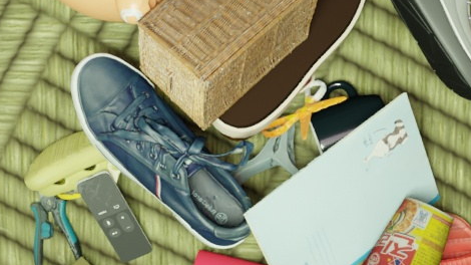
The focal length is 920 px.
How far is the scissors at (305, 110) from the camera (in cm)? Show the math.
Edges: (266, 137), (323, 82)
True size across the view: about 10.1 cm
Size in pixels = sqrt((323 - 266)^2 + (137 - 82)^2) = 79 px
Depth = focal length * true size / size in pixels = 920 * 10.1 / 79 = 117.6 cm
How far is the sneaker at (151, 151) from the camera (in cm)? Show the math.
Edges: (71, 77), (250, 232)
True size across the view: about 28.1 cm
Size in pixels = sqrt((250 - 71)^2 + (232 - 77)^2) = 237 px
Depth = focal length * true size / size in pixels = 920 * 28.1 / 237 = 109.1 cm
